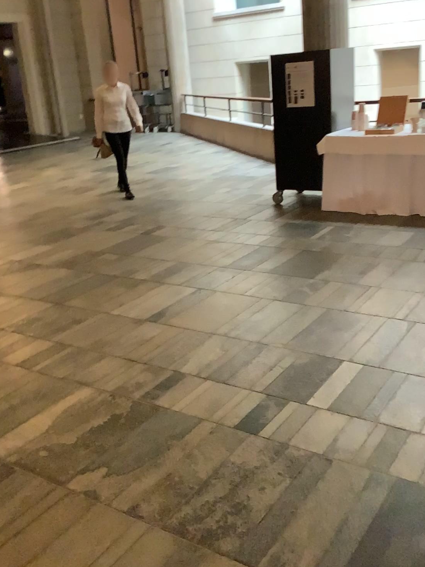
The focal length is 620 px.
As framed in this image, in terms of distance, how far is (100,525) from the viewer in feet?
6.98

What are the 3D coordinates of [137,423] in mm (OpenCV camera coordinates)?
(-323, 609, 2715)

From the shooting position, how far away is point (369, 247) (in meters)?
4.85

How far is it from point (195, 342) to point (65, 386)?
0.75 meters

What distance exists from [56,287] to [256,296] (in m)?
1.53

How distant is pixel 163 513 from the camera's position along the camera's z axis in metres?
2.15

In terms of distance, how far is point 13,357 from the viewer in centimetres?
349

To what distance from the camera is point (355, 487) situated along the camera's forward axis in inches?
86.5

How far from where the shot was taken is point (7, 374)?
3.28m

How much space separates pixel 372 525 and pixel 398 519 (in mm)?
90

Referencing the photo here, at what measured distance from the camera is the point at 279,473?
2.31 metres

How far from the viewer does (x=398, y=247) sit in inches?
189

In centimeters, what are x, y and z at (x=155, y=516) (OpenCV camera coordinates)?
(-19, 79, 214)

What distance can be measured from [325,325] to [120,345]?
3.83 ft

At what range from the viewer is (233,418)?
2.70m

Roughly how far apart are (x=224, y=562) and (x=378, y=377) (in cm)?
131

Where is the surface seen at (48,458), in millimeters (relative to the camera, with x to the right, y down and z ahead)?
(-660, 703, 2523)
